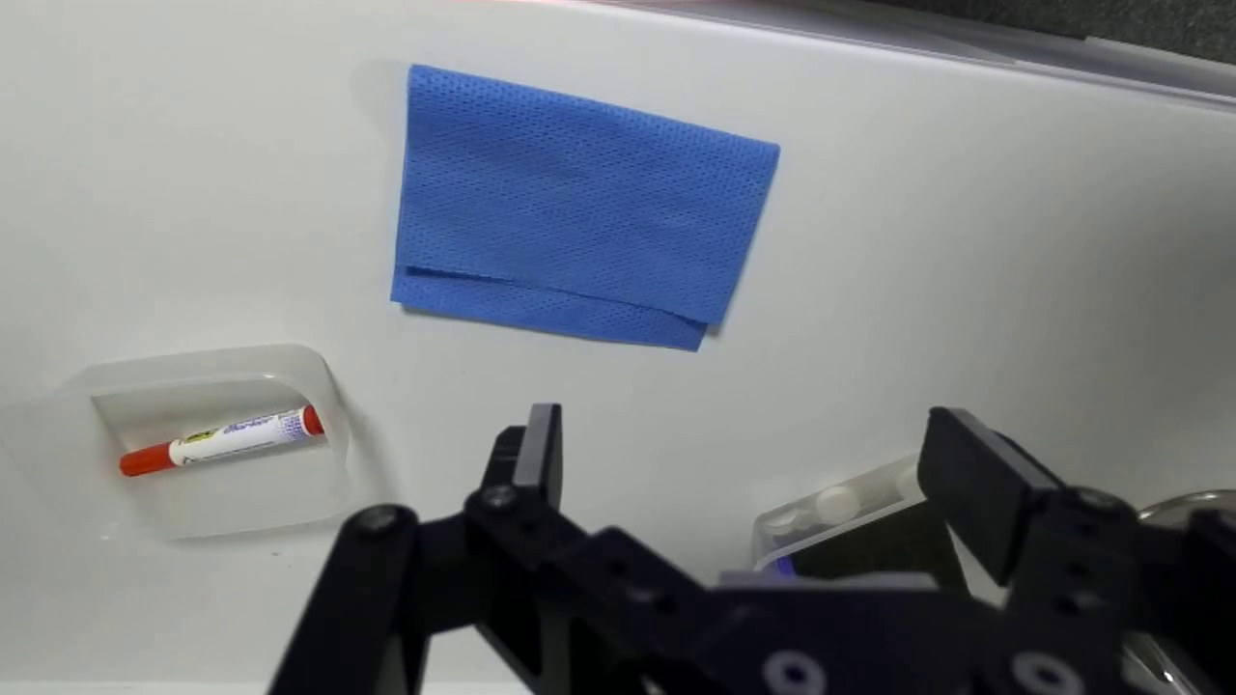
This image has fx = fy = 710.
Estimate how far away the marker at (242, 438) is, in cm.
43.3
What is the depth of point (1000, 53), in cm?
36.4
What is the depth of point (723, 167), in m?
0.36
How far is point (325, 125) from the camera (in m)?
0.35
